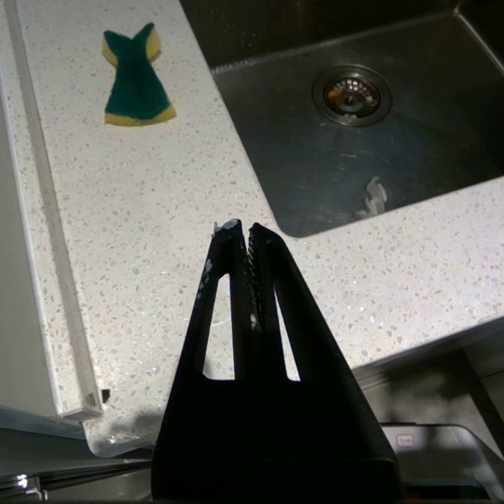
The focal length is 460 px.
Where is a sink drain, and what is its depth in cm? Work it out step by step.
Pixel: (351, 92)
Endpoints: (313, 95), (391, 95)
Span in pixels = 391 - 313 = 78 px
True span: about 11.2 cm
Distance = focal length * true span / span in pixels = 460 * 11.2 / 78 = 66.1 cm
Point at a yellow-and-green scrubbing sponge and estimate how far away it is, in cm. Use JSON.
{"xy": [139, 106], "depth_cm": 38.0}
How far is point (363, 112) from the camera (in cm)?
64.7
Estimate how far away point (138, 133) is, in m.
0.373
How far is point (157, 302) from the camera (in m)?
0.317
